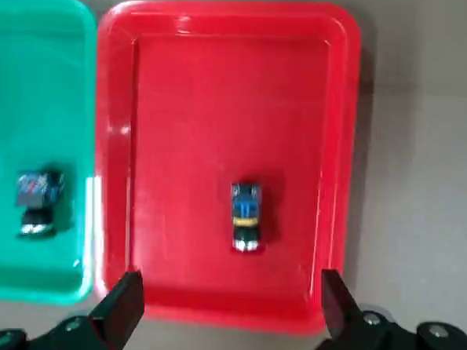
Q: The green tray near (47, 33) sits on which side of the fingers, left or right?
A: Left
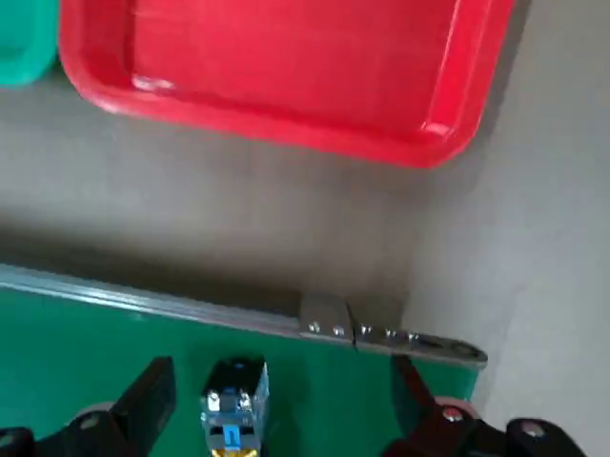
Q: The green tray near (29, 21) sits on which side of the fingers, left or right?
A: Left
